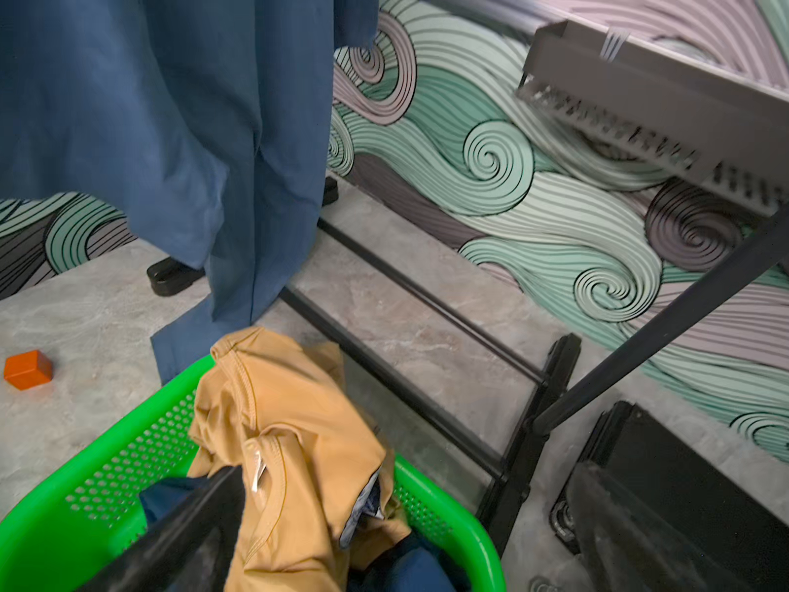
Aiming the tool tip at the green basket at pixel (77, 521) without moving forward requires 29 cm to the left and 22 cm down.
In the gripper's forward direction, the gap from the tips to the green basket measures 12 cm.
